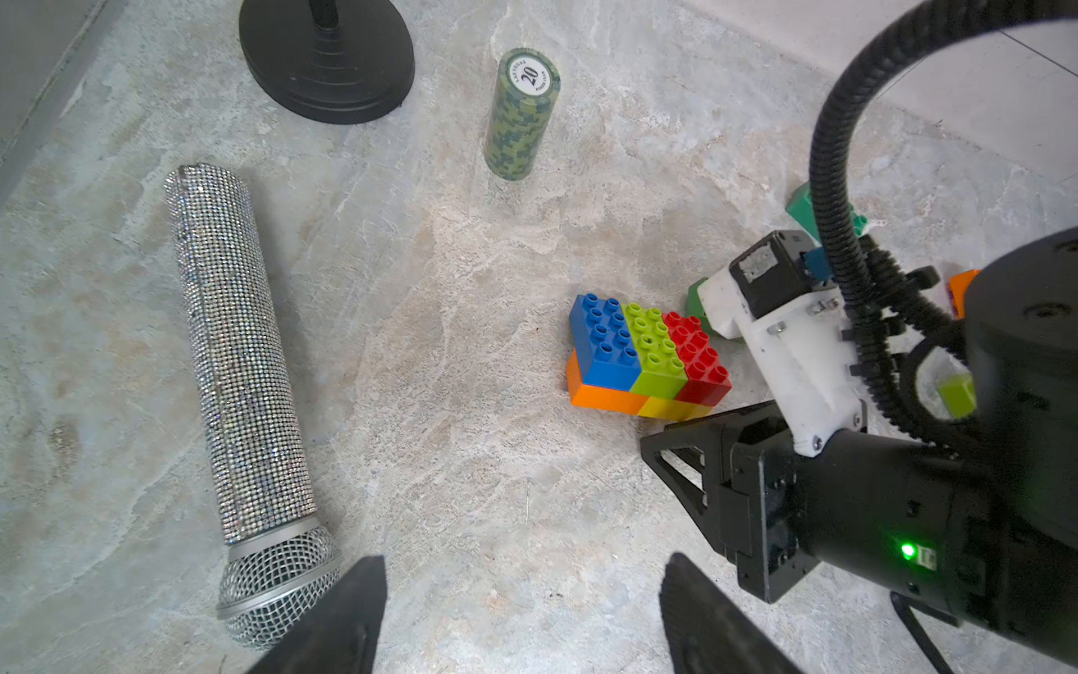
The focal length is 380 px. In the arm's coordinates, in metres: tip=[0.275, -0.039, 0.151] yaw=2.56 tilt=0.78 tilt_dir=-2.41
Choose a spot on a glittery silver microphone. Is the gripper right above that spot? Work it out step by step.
Glittery silver microphone: at (245, 362)
Spot straight below the gripper: (465, 510)
Gap right in the picture: about -0.114 m
Gap up in the picture: about 0.070 m
Picture right, in the arm's axes = (cos(yaw), sin(yaw)) = (cos(2.56), sin(2.56)) = (-0.836, 0.549)
Picture up, in the arm's axes = (-sin(yaw), cos(yaw)) = (-0.549, -0.836)
Move = gap right * picture right + gap up * picture up = -0.114 * (-0.836, 0.549) + 0.070 * (-0.549, -0.836) = (0.057, -0.121) m
Target = tip + move = (0.275, -0.039) + (0.057, -0.121) = (0.332, -0.160) m
Distance to move = sqrt(0.057^2 + (-0.121)^2) = 0.134 m
Lined up (within 0.02 m)? 0.134 >= 0.02, so no
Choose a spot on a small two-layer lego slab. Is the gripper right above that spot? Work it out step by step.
Small two-layer lego slab: at (645, 362)
Spot straight below the gripper: (465, 510)
Gap right in the picture: about 0.101 m
Gap up in the picture: about 0.081 m
Picture right, in the arm's axes = (cos(yaw), sin(yaw)) = (cos(2.56), sin(2.56)) = (-0.836, 0.549)
Picture up, in the arm's axes = (-sin(yaw), cos(yaw)) = (-0.549, -0.836)
Move = gap right * picture right + gap up * picture up = 0.101 * (-0.836, 0.549) + 0.081 * (-0.549, -0.836) = (-0.129, -0.012) m
Target = tip + move = (0.275, -0.039) + (-0.129, -0.012) = (0.146, -0.051) m
Distance to move = sqrt((-0.129)^2 + (-0.012)^2) = 0.130 m
Lined up (within 0.02 m)? 0.130 >= 0.02, so no
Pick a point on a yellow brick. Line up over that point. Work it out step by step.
Yellow brick: at (670, 409)
Spot straight below the gripper: (465, 510)
Gap right in the picture: about 0.131 m
Gap up in the picture: about 0.059 m
Picture right, in the arm's axes = (cos(yaw), sin(yaw)) = (cos(2.56), sin(2.56)) = (-0.836, 0.549)
Picture up, in the arm's axes = (-sin(yaw), cos(yaw)) = (-0.549, -0.836)
Move = gap right * picture right + gap up * picture up = 0.131 * (-0.836, 0.549) + 0.059 * (-0.549, -0.836) = (-0.142, 0.023) m
Target = tip + move = (0.275, -0.039) + (-0.142, 0.023) = (0.133, -0.016) m
Distance to move = sqrt((-0.142)^2 + 0.023^2) = 0.144 m
Already lined up (within 0.02 m)? 0.144 >= 0.02, so no
